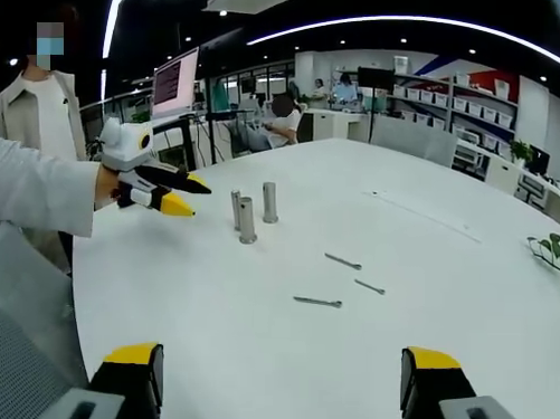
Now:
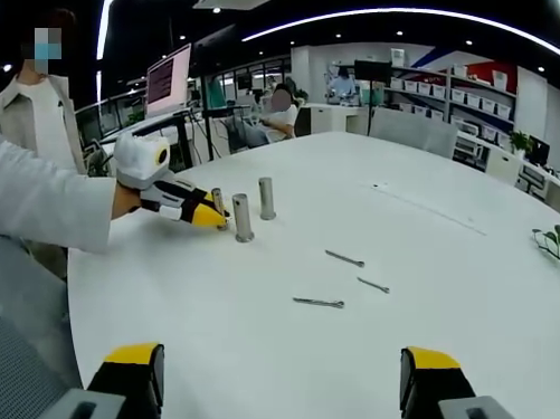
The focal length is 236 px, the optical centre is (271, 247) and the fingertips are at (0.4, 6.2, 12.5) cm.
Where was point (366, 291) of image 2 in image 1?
[363, 292]
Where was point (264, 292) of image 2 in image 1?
[265, 291]
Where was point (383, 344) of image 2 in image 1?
[379, 343]
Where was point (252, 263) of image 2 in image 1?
[253, 263]
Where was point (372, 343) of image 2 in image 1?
[369, 344]
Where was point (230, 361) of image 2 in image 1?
[232, 355]
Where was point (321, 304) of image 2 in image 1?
[320, 303]
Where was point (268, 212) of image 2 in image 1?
[271, 216]
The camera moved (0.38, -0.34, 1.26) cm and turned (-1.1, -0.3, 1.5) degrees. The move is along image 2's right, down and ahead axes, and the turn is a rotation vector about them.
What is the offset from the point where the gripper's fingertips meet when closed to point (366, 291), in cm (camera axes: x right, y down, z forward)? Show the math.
In image 1: (363, 292)
Lens distortion: small
Corrected for the turn = (363, 292) rotated by (1.1, 0.3, -1.5) degrees = (365, 285)
Shift in y = 285 - 291 = -6 px, too small to triangulate
Depth ≈ 23.5 cm
Right of the camera ≈ 10.2 cm
Down from the camera ≈ 4.7 cm
From the fingertips = (right, down, depth) - fingertips = (10.2, 4.7, 23.5) - (0.4, 6.2, 12.5) = (9.8, -1.5, 11.0) cm
Would the fingertips close on that exact spot? no
